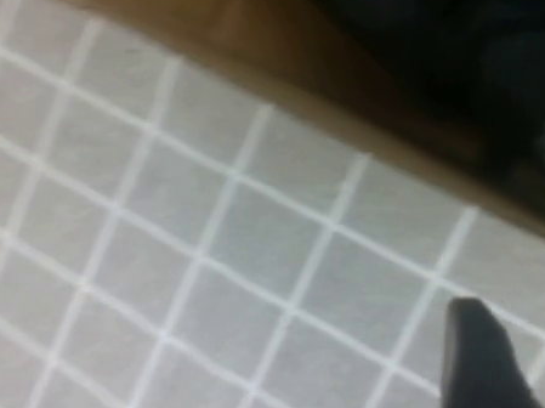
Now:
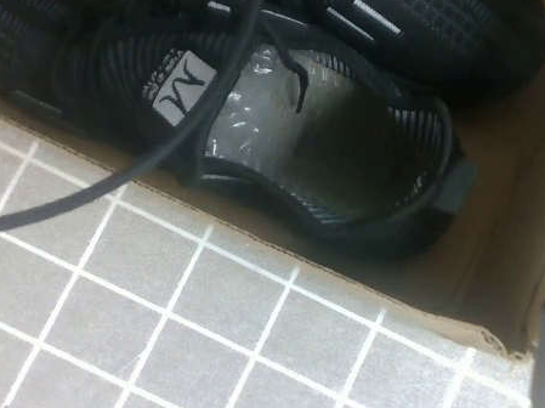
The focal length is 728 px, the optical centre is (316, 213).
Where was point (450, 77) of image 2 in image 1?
out of view
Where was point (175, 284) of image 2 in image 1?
out of view
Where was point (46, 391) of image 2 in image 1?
out of view
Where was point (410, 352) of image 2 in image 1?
out of view
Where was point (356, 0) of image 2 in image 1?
out of view
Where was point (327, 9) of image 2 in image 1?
out of view
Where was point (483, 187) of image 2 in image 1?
out of view
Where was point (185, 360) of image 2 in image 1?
out of view
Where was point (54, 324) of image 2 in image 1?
[411, 345]
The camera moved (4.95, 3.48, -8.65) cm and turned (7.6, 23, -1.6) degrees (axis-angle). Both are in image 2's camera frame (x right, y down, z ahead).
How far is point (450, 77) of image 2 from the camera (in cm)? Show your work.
In image 1: out of view, so can't triangulate
Depth ≈ 34.7 cm
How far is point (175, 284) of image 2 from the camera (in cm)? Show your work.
In image 1: out of view, so can't triangulate
Depth ≈ 36.3 cm
